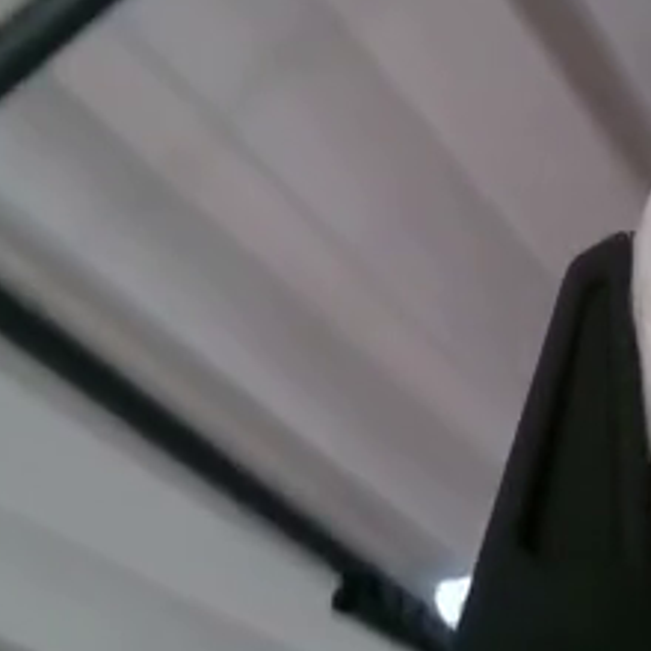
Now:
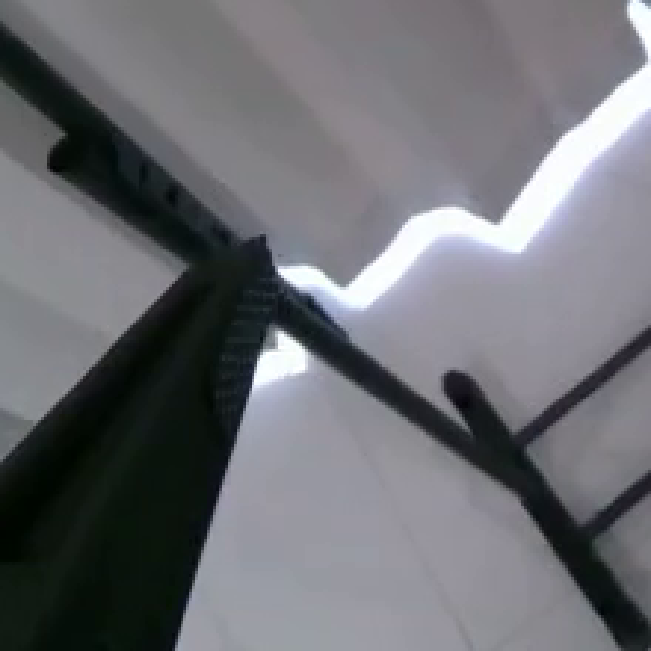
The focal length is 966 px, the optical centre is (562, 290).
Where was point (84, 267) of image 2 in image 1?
[309, 632]
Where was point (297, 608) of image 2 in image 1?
out of view
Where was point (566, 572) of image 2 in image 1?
out of view
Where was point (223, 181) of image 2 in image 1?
[422, 539]
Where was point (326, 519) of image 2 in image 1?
out of view
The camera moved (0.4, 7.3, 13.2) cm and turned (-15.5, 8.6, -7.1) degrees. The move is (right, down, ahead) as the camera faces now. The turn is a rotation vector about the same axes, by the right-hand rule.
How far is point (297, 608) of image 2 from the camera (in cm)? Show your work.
In image 1: out of view, so can't triangulate
Depth ≈ 107.3 cm
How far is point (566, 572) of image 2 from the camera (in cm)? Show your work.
In image 1: out of view, so can't triangulate
Depth ≈ 101.2 cm
